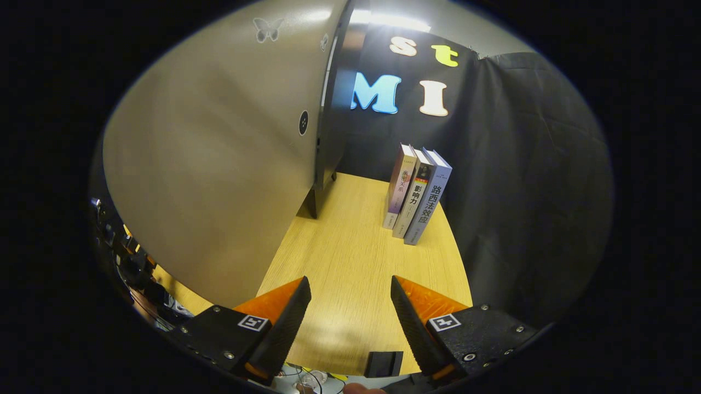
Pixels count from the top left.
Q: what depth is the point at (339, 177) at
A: Approximately 45.9 centimetres
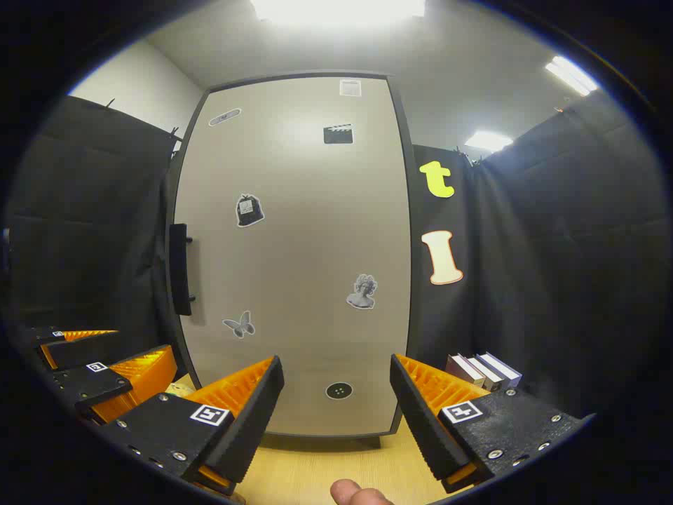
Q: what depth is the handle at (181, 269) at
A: Approximately 26.2 centimetres
